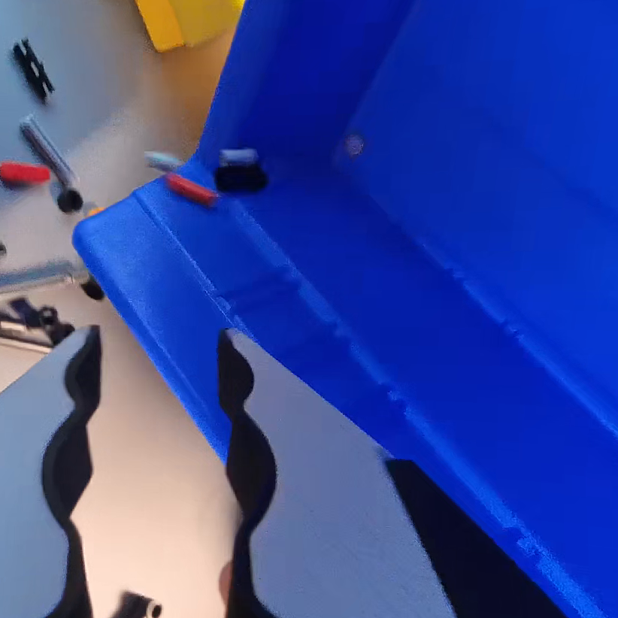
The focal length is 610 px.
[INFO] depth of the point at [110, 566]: 18 cm
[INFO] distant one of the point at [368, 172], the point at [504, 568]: the point at [368, 172]
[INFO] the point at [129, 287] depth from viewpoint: 16 cm
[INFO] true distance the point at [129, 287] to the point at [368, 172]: 9 cm
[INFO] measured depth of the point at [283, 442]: 10 cm
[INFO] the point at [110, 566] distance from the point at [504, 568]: 14 cm
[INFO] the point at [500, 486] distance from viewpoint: 16 cm
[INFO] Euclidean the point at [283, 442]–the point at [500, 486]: 8 cm
